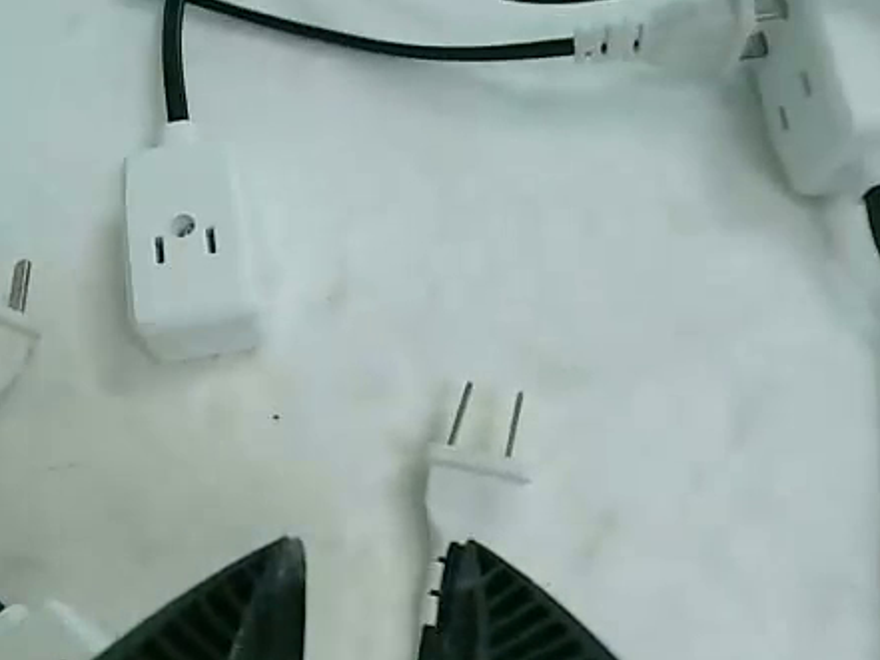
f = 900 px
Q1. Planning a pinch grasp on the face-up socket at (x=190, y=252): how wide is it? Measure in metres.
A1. Maybe 0.027 metres.

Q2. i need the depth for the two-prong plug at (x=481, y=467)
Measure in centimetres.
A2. That's 20.1 centimetres.

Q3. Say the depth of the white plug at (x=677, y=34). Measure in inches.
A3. It's roughly 8.5 inches from the lens.

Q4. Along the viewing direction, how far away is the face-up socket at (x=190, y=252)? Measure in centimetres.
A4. Approximately 20.6 centimetres.

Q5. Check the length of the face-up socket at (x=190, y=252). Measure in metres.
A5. I'd say 0.053 metres.

